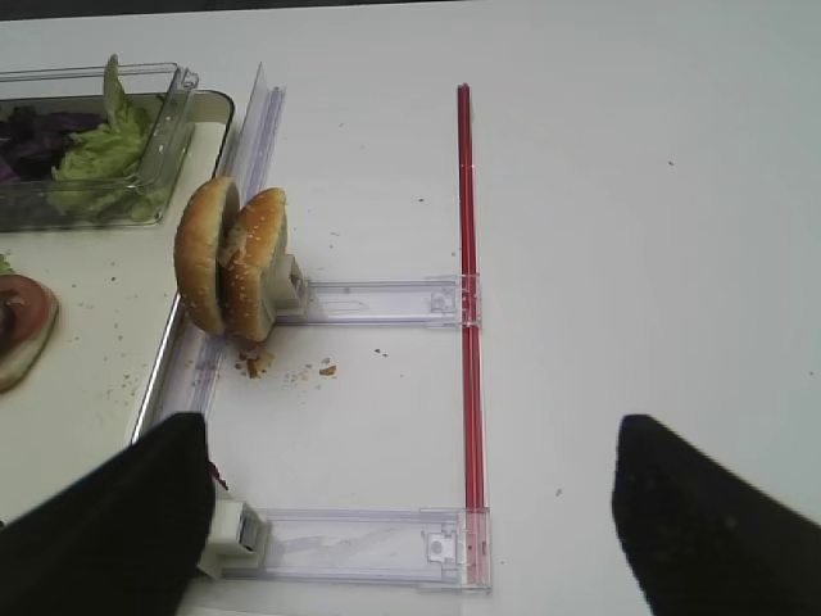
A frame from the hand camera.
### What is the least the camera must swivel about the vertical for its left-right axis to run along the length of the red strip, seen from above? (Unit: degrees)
88

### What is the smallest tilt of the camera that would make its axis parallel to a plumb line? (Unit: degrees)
35

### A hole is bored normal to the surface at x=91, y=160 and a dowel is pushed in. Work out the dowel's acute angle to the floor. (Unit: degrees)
75

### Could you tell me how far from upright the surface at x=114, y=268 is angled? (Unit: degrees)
90

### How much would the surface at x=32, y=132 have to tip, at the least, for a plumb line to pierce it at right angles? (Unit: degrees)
6

